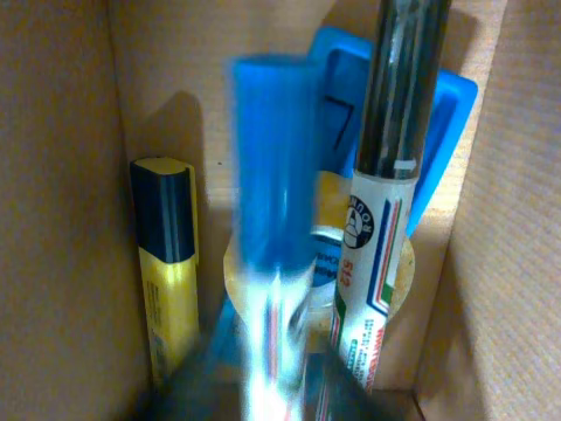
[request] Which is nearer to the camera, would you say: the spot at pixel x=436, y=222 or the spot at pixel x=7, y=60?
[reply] The spot at pixel x=7, y=60.
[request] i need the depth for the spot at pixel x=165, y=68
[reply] 131 millimeters.
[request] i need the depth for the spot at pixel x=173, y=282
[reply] 142 millimeters.
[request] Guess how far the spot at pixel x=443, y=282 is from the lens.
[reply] 167 millimeters.
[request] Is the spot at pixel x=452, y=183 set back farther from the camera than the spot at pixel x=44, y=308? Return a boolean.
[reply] True
